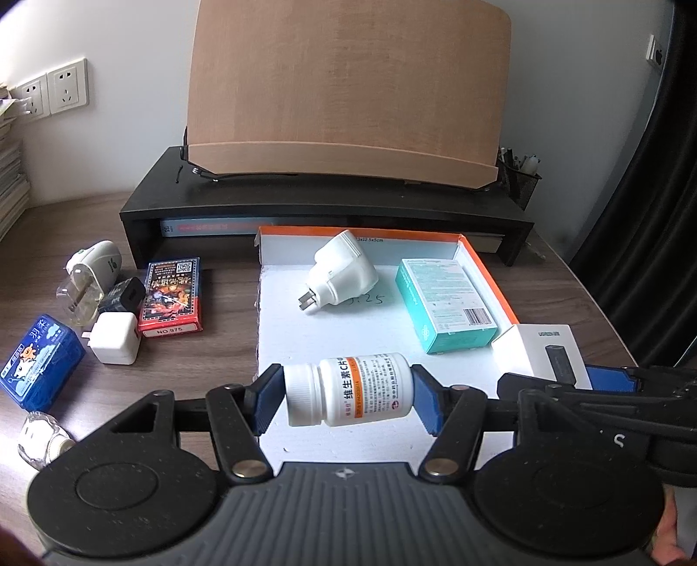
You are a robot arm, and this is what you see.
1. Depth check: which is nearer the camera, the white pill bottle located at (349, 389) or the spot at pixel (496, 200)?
The white pill bottle located at (349, 389), it seems.
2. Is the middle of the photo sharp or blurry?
Fairly sharp
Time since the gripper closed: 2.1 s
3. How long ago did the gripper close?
2.1 s ago
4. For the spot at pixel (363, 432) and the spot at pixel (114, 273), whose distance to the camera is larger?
The spot at pixel (114, 273) sits farther back.
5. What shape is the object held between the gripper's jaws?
It is a cylinder lying on its side, with a slightly narrower cap at one end.
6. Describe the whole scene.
A black two-jawed gripper holds a white bottle over a shallow white box with an orange edge on a wooden desk. The box also holds a white plug-like device and a teal and white carton, while small boxes and other little items lie to the left. Behind it are a black riser with a large brown board on top, a pale wall with sockets and a dark curtain.
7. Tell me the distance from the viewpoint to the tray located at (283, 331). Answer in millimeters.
The depth is 282 millimeters.
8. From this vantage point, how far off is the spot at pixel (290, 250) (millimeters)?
I'd estimate 329 millimeters.
